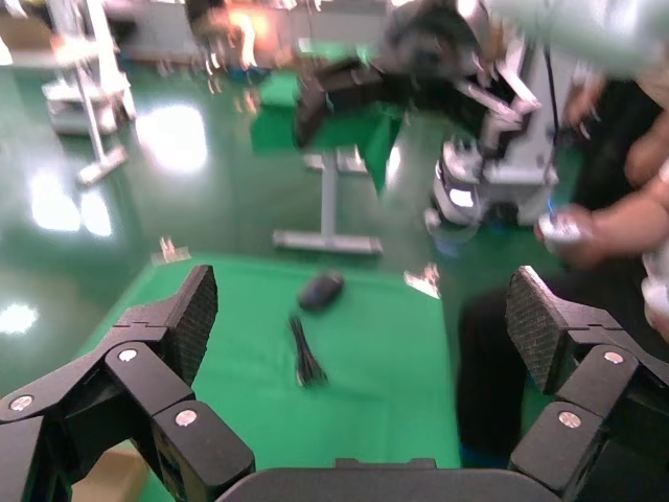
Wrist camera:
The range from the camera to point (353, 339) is 72.6 centimeters.
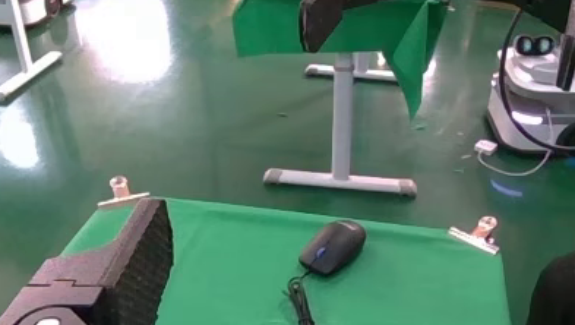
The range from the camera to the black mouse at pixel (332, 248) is 82.9 centimeters.
